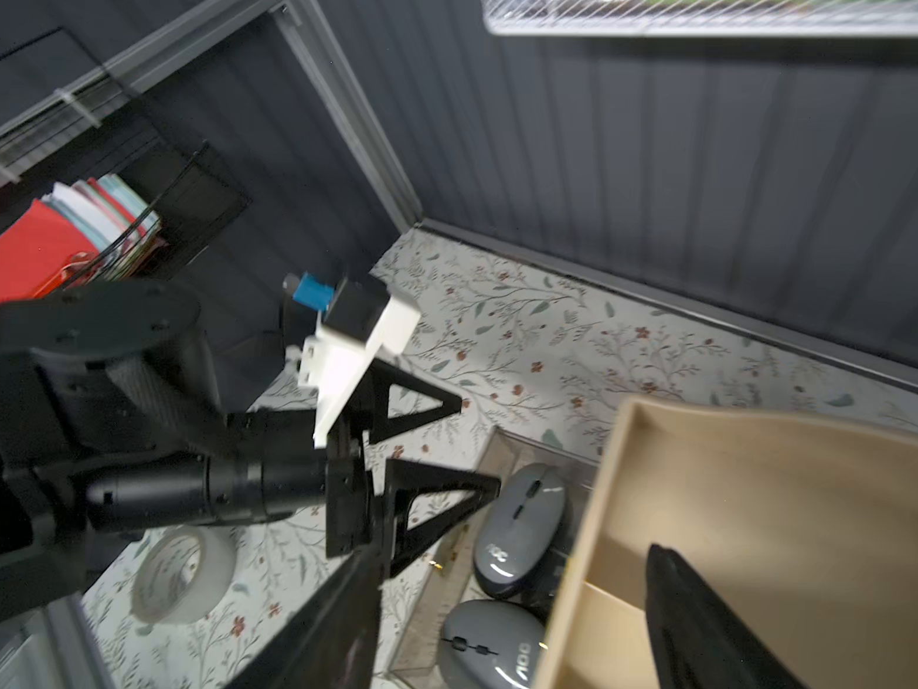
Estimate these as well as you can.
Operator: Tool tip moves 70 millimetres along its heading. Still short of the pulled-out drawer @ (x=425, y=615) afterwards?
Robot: Yes.
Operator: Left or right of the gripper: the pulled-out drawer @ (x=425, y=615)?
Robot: Left.
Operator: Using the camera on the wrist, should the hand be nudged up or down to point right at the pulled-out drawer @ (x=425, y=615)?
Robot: Down.
